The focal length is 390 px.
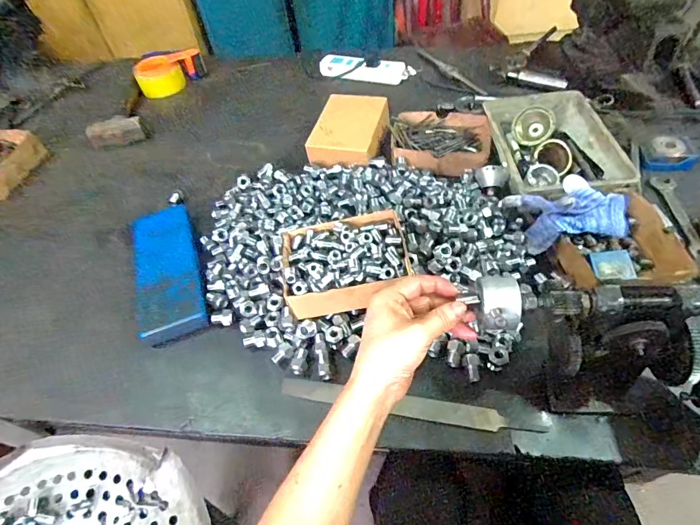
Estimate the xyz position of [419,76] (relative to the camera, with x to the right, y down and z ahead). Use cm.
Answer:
(16.2, -43.4, 91.3)

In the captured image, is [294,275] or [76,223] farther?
[76,223]

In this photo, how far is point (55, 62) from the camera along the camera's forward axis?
3.707 ft

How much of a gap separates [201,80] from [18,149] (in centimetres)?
43.4

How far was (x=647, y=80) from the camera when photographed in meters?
0.817

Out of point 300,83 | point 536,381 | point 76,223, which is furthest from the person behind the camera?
point 300,83

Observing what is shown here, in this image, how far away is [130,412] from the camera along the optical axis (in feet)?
1.641

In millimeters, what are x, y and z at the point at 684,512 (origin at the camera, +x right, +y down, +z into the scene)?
(739, 553, 864)

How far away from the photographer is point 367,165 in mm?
700

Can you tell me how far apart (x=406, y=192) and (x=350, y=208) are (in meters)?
0.096

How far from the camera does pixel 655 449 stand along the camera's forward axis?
16.09 inches

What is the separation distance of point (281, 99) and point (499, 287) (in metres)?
0.818

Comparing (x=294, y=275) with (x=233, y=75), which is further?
(x=233, y=75)

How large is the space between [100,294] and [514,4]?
2.057m

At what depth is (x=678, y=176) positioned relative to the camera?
0.646 metres

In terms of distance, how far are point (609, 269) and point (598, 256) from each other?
2.4 cm

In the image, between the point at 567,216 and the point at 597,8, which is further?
the point at 597,8

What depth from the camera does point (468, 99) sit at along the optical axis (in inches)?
31.45

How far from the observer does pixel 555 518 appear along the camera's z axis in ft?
1.616

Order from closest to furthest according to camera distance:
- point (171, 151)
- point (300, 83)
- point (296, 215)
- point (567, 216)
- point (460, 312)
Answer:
point (460, 312)
point (567, 216)
point (296, 215)
point (171, 151)
point (300, 83)

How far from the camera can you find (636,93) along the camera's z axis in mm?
818

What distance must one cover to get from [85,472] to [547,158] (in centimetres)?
80.8

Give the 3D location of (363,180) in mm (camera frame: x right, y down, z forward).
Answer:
(23, -139, 661)
